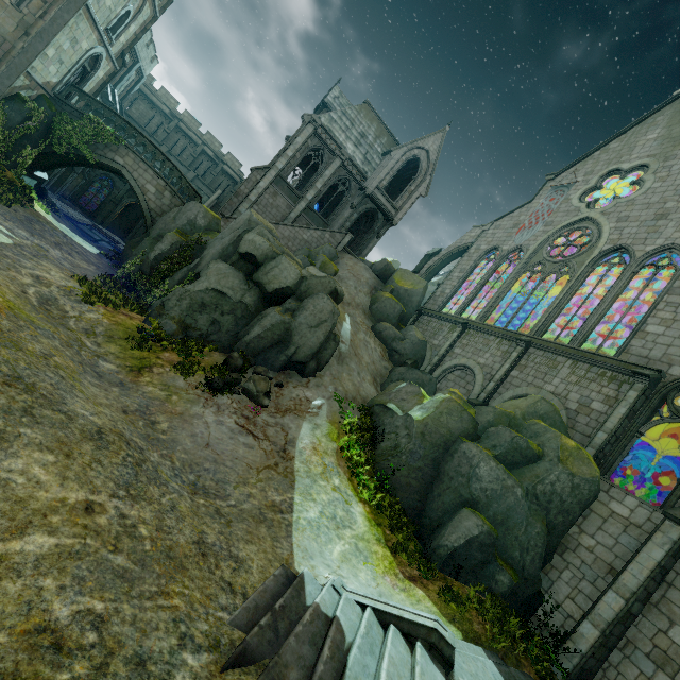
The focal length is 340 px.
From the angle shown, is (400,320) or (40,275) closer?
(40,275)

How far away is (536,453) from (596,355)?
6.80 metres

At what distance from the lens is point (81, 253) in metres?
19.5

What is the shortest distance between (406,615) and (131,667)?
4967mm

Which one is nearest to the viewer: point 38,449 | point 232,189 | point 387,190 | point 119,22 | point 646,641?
point 38,449

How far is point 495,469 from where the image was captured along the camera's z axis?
11.9 m

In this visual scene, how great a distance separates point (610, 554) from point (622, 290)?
41.2ft

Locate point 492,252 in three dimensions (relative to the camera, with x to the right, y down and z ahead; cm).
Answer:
(1204, -692, 2686)

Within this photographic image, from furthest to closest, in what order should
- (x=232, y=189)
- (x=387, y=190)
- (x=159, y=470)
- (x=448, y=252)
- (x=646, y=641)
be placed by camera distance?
(x=232, y=189) → (x=387, y=190) → (x=448, y=252) → (x=646, y=641) → (x=159, y=470)

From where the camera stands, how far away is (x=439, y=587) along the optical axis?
9.80 m

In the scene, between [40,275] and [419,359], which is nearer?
[40,275]

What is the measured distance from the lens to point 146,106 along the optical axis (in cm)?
3847

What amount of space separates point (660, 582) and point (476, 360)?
12178 millimetres

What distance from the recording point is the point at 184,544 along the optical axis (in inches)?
236

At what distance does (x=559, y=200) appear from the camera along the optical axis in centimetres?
2458

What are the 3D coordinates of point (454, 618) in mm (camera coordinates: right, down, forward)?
(2976, 7267, 8859)

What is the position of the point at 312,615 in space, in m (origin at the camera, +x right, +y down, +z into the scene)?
(-0.47, 4.81, 5.93)

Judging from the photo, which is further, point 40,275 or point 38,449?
point 40,275

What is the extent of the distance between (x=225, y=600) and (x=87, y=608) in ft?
7.22

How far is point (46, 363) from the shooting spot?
780 cm

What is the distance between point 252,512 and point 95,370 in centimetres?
649

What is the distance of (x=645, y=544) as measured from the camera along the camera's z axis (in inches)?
418

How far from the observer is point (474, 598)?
943cm
